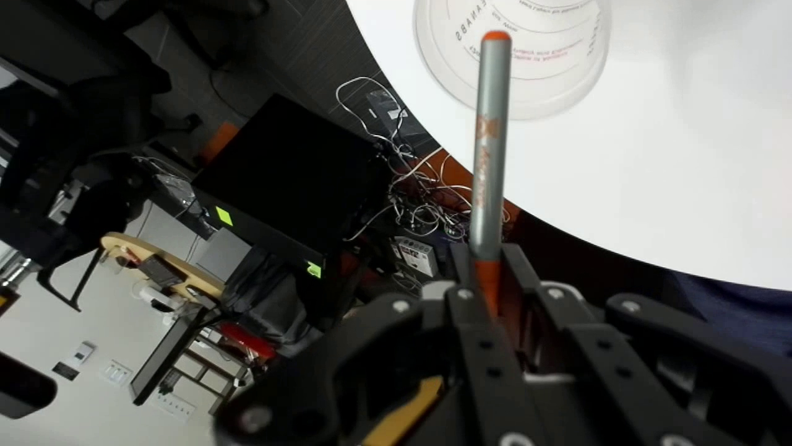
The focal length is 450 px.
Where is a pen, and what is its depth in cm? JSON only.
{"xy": [491, 149], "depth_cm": 15.8}
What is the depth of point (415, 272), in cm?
295.0
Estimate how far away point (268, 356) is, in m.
2.14
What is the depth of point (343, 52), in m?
1.52
